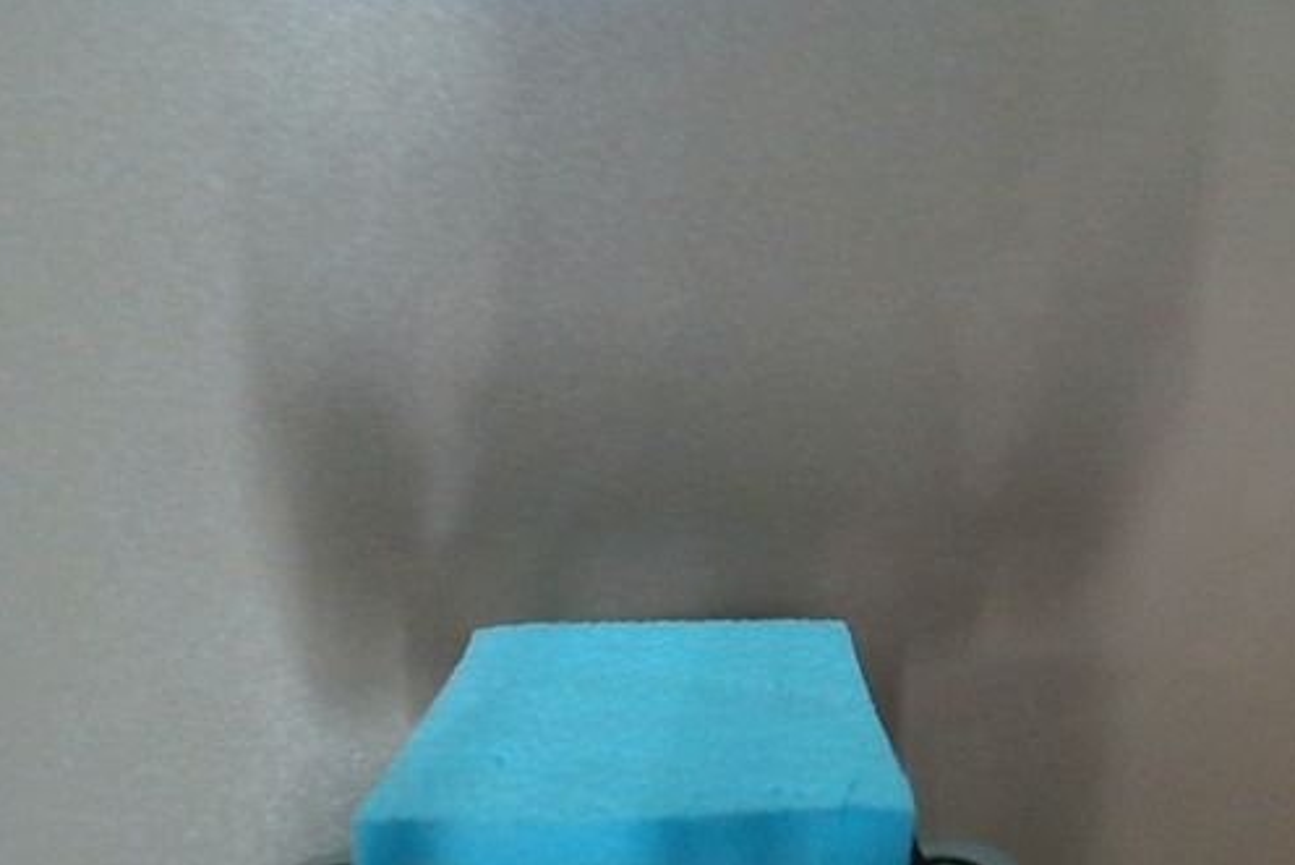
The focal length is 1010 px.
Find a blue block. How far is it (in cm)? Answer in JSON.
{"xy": [640, 824], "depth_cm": 9.9}
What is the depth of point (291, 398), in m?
0.148
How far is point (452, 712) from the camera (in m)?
0.121
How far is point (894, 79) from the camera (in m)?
0.153
